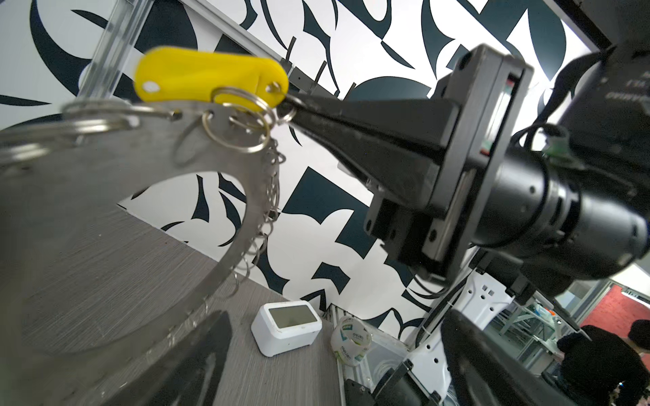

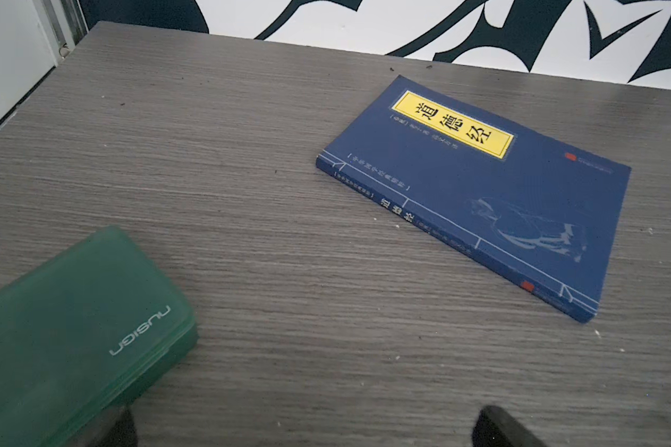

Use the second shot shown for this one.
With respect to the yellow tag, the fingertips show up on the left side of the frame.
